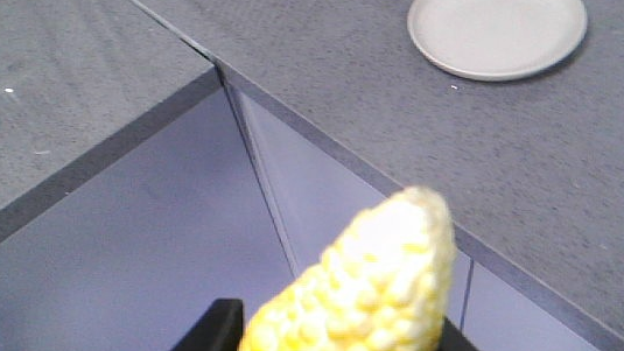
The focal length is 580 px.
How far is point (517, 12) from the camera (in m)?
0.689
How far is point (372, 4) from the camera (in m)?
0.747
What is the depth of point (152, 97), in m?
0.710
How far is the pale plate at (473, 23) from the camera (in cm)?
64.5
